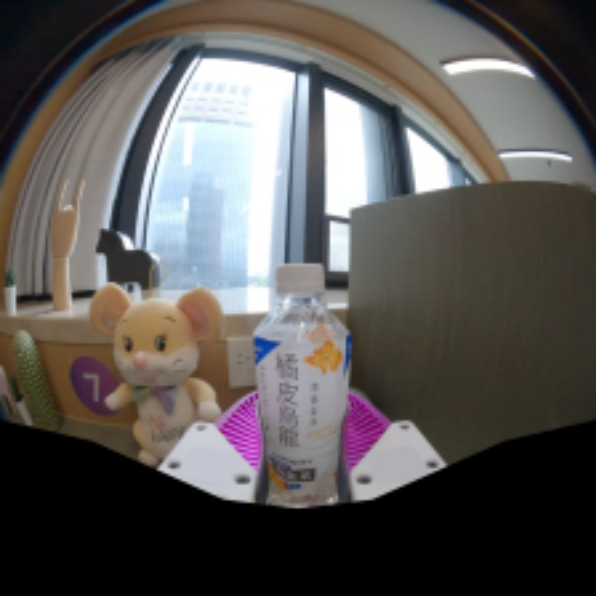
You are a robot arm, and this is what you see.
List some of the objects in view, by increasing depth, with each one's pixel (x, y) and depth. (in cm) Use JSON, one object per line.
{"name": "plush mouse toy", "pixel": [155, 341], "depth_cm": 22.5}
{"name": "black horse figurine", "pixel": [126, 264], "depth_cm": 32.0}
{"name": "white wall socket", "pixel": [240, 363], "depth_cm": 36.1}

